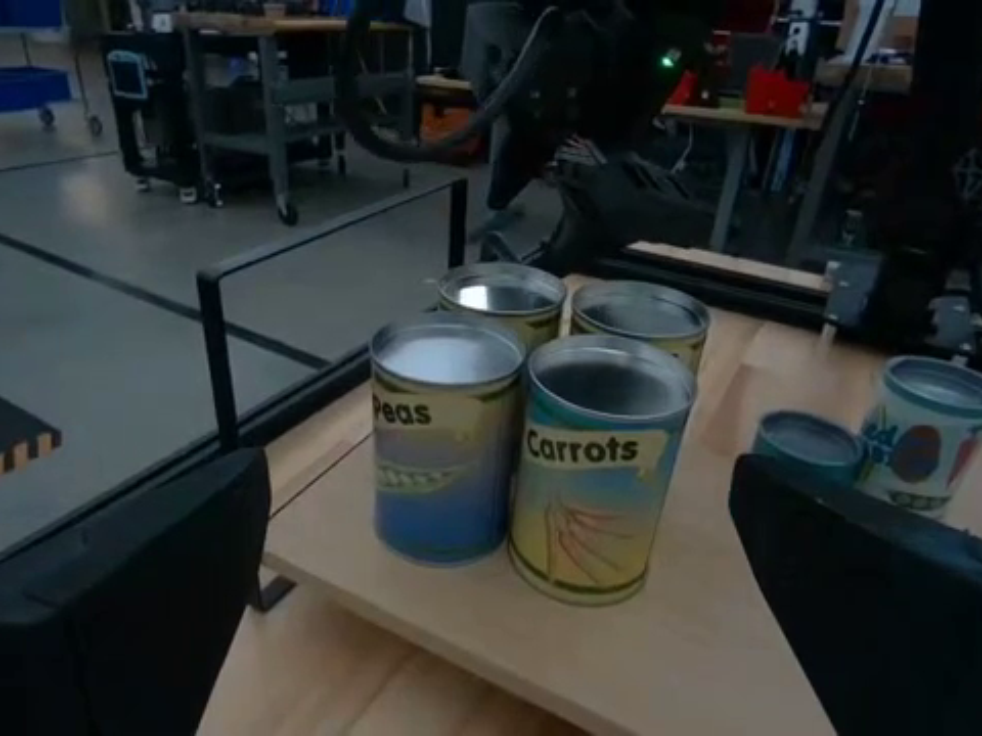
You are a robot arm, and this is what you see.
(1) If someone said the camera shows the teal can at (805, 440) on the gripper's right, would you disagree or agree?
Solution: Agree
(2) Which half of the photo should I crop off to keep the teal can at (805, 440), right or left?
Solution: Left
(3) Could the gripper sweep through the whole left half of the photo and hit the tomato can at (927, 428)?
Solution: No
